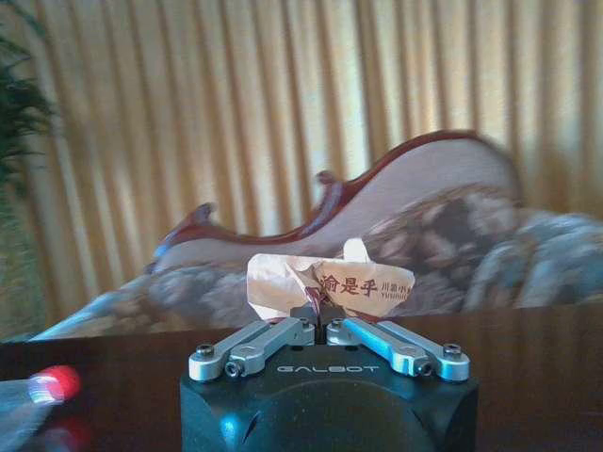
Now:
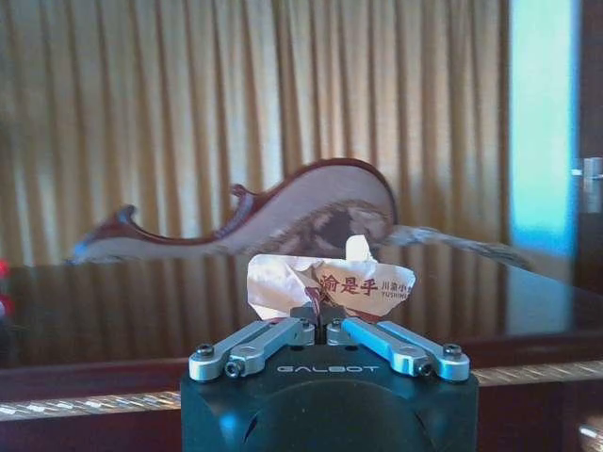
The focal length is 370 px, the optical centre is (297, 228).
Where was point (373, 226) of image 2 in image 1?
[502, 215]
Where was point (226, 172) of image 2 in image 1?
[304, 157]
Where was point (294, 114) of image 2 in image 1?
[378, 81]
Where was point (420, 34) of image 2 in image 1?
out of view
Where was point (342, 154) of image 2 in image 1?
[438, 124]
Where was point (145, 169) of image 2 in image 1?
[218, 159]
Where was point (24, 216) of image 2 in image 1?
[105, 216]
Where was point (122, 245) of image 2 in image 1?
[204, 247]
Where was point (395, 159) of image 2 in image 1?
[504, 124]
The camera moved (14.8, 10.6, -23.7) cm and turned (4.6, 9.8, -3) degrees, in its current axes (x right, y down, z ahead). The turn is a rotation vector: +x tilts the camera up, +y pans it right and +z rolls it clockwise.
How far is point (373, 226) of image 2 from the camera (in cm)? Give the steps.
Match in image 1: (502, 215)
Lens distortion: small
With the camera's turn undone = (502, 215) rotated by (-4.6, -9.8, 3) degrees = (426, 253)
Shift in x = 426 - 373 = 53 px
Pixels from centre = 426 - 297 = 129 px
Depth = (focal length * move right - pixels from centre * move ahead) / shift = (370 * 14.8 - 129 * (-23.7)) / 53 = (5476 - (-3057.3)) / 53 = 8533.3 / 53 = 161.0 cm
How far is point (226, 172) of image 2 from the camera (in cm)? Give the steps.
Match in image 1: (304, 157)
Lens distortion: small
With the camera's turn undone = (304, 157) rotated by (-4.6, -9.8, 3) degrees = (244, 186)
Shift in x = 244 - 226 = 18 px
Pixels from centre = 244 - 297 = -53 px
Depth = (focal length * move right - pixels from centre * move ahead) / shift = (370 * 14.8 - (-53) * (-23.7)) / 18 = (5476 - 1256.1) / 18 = 4219.9 / 18 = 234.4 cm
